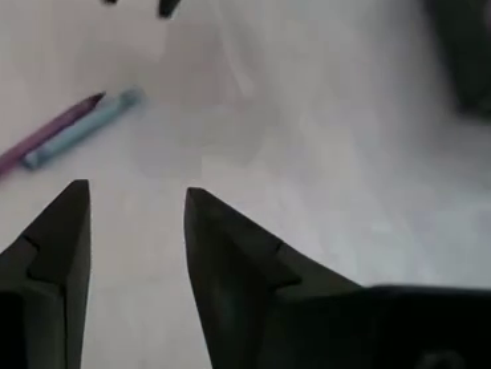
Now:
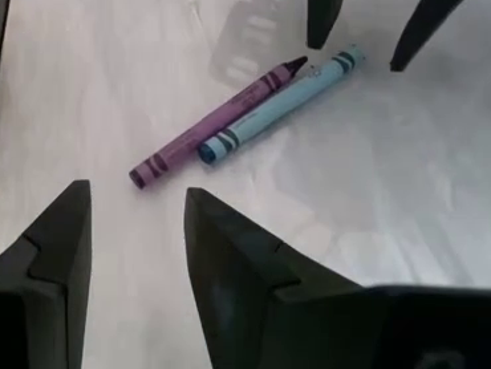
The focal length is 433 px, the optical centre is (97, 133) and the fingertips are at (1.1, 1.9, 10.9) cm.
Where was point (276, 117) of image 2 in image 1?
[76, 138]
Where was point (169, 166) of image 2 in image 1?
[1, 171]
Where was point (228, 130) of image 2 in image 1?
[44, 146]
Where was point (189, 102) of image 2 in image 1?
[23, 121]
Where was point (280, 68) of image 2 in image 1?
[86, 100]
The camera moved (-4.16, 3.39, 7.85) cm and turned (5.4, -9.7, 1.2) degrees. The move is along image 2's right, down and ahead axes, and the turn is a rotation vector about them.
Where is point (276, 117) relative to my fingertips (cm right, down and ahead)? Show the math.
In image 1: (76, 138)
Lens distortion: small
Corrected for the turn = (76, 138) rotated by (-5.4, 9.7, -1.2) degrees = (150, 179)
Parallax in x = 150 − 276 = -126 px
Pixels from centre = 150 − 97 = 53 px
Depth = (focal length × move right − pixels from centre × move ahead) ÷ parallax = (433 × (-4.16) − 53 × 7.85) ÷ (-126) = (-1801.28 − 416.05) ÷ (-126) = -2217.33 ÷ (-126) = 17.6 cm
Right of the camera = (x − centre x) × depth ÷ focal length = (276 − 97) × 17.6 ÷ 433 = 7.3 cm
Down from the camera = (y − centre y) × depth ÷ focal length = (117 − 133) × 17.6 ÷ 433 = -0.7 cm
From the fingertips = (right, down, depth) − fingertips = (7.3, -0.7, 17.6) − (1.1, 1.9, 10.9) = (6.2, -2.6, 6.7) cm
Between the fingers? no
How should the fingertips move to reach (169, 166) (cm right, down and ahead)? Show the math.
In image 1: (1, 171)
Lens distortion: small
Corrected for the turn = (1, 171) rotated by (-5.4, 9.7, -1.2) degrees = (76, 213)
Parallax in x = 76 − 169 = -93 px
Pixels from centre = 76 − 97 = -21 px
Depth = (focal length × move right − pixels from centre × move ahead) ÷ parallax = (433 × (-4.16) − (-21) × 7.85) ÷ (-93) = (-1801.28 − (-164.85)) ÷ (-93) = -1636.43 ÷ (-93) = 17.6 cm
Right of the camera = (x − centre x) × depth ÷ focal length = (169 − 97) × 17.6 ÷ 433 = 2.9 cm
Down from the camera = (y − centre y) × depth ÷ focal length = (166 − 133) × 17.6 ÷ 433 = 1.3 cm
From the fingertips = (right, down, depth) − fingertips = (2.9, 1.3, 17.6) − (1.1, 1.9, 10.9) = (1.8, -0.6, 6.7) cm
Between the fingers? no
